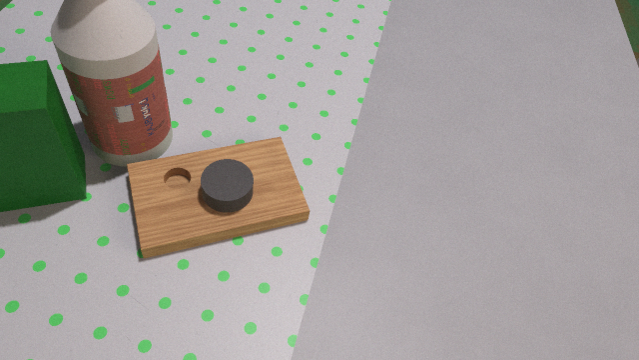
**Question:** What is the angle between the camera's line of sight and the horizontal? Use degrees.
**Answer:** 53°

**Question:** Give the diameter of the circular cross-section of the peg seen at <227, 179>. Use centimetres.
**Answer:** 4.0 centimeters

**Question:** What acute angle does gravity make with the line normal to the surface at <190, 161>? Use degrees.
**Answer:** 0°

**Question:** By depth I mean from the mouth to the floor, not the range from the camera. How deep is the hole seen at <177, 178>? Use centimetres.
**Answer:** 0.9 centimeters

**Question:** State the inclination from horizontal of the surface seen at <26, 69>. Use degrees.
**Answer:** 0°

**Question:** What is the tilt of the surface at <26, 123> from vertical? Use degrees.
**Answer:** 0°

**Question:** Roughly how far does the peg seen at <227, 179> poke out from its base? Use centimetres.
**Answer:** 1.6 centimeters

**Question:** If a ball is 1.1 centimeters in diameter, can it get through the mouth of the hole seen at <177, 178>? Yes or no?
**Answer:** yes

